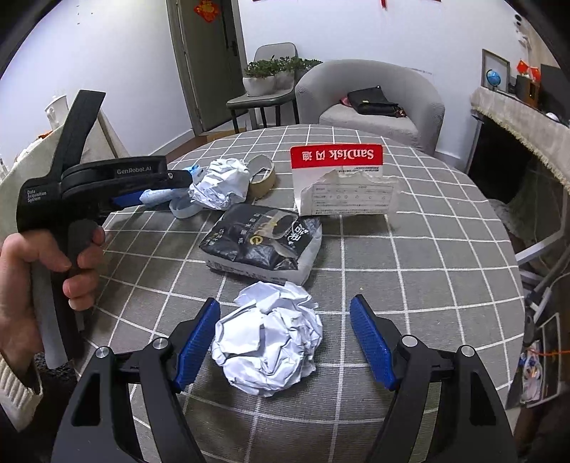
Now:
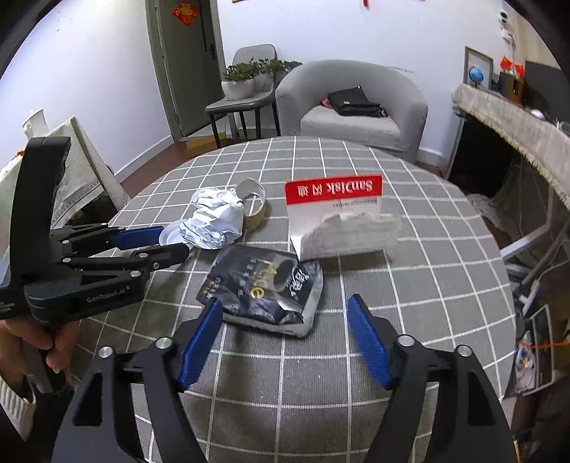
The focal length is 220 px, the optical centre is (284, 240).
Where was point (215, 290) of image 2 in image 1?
[217, 239]
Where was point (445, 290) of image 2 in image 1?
[449, 262]
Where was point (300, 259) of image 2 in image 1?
[300, 214]
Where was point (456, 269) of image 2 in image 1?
[461, 243]
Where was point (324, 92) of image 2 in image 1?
[344, 91]
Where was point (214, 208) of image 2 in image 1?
[222, 172]
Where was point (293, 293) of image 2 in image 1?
[290, 242]
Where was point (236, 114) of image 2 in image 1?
[257, 110]
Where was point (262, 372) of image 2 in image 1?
hidden
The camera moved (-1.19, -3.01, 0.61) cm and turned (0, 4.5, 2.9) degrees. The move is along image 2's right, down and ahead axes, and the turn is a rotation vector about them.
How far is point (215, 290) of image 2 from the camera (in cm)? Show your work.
Match in image 1: (217, 239)
Lens distortion: small
Corrected for the turn = (217, 239) rotated by (0, -4.5, -2.9) degrees = (198, 243)
Shift in y = 243 - 290 = -47 px
Pixels from centre = 243 - 240 = 3 px
Depth = (focal length * move down - pixels from centre * move ahead) / shift = (220 * (-3.01) - 3 * 0.61) / (-47) = (-662.2 - 1.83) / (-47) = -664.03 / (-47) = 14.1 cm
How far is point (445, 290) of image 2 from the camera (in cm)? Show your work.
Match in image 1: (449, 262)
Lens distortion: too large to triangulate
Depth by eye ≈ 13.9 cm
